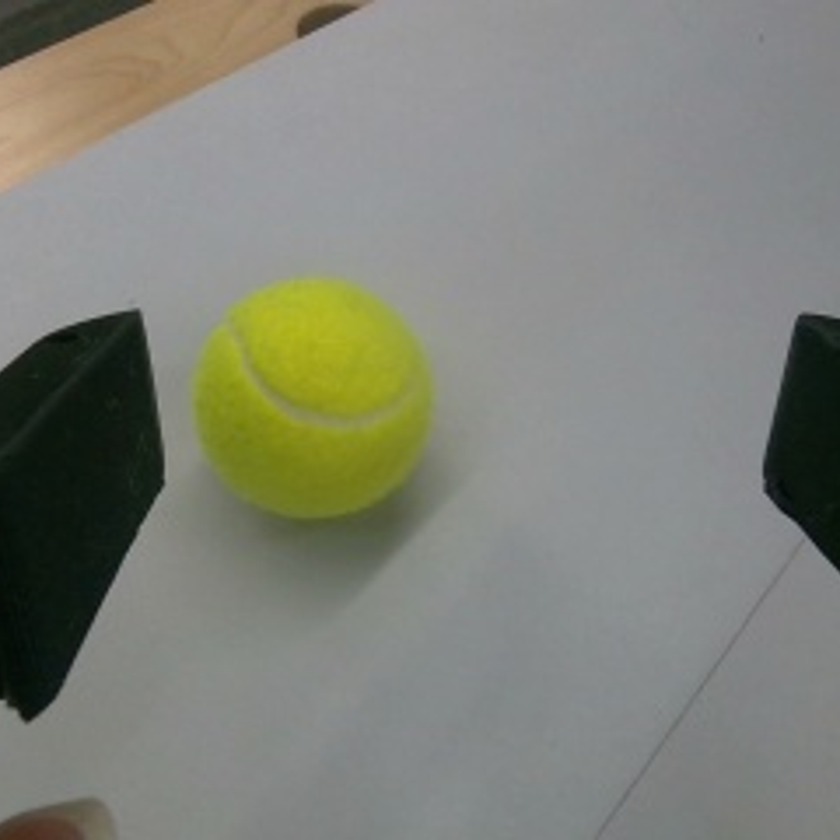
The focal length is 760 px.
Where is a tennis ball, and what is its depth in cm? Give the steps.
Location: (309, 376)
Opposite edges: (194, 397), (432, 397)
Size in pixels = 432 − 194 = 238 px
True size ≈ 6.2 cm
Distance from the camera = focal length × true size / size in pixels = 760 × 6.2 / 238 = 19.8 cm
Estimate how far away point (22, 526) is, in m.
0.071
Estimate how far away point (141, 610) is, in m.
0.209
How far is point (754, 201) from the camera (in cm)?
32.2
